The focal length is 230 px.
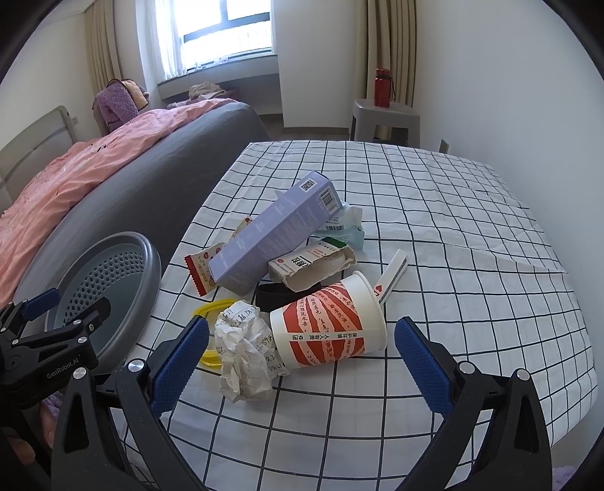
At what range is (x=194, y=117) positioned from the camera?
0.77 metres

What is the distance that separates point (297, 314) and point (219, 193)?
0.29 metres

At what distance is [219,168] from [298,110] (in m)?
1.30

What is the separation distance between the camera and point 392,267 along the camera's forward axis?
0.24 meters

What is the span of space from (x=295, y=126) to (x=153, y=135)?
1517mm

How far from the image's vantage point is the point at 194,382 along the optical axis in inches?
7.00

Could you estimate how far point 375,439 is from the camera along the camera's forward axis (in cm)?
13.9

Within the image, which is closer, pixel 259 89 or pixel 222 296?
pixel 222 296

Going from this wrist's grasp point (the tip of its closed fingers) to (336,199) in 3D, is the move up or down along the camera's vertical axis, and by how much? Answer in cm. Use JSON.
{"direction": "up", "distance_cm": 9.1}

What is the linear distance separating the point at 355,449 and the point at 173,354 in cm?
16.3

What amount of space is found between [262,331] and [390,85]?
106.2cm

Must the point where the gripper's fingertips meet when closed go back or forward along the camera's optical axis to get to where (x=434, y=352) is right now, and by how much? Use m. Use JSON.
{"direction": "back", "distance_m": 0.054}

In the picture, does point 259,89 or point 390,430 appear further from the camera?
point 259,89

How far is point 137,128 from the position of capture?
0.71m

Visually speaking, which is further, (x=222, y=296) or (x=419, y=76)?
(x=419, y=76)

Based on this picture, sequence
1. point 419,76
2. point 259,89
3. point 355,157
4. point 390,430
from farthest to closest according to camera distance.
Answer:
point 259,89 > point 419,76 > point 355,157 > point 390,430

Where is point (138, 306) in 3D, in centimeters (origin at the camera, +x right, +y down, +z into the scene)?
(-18.5, 6.0, 20.9)

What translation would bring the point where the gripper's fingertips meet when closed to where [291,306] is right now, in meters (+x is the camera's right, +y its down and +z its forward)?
(-0.010, 0.006, 0.051)

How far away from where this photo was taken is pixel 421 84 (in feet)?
3.69

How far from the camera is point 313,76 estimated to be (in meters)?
1.46

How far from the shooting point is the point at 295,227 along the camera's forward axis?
8.96 inches

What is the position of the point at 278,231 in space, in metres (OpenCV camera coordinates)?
(-0.022, -0.020, 0.219)

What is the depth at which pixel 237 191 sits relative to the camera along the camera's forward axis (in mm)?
389

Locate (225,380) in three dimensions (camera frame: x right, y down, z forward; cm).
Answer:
(-5.3, 8.7, 13.6)

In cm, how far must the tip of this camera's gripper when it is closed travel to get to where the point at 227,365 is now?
6.4

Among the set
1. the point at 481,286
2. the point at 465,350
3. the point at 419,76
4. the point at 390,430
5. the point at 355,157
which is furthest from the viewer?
the point at 419,76

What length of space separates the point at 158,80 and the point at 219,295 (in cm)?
282.7
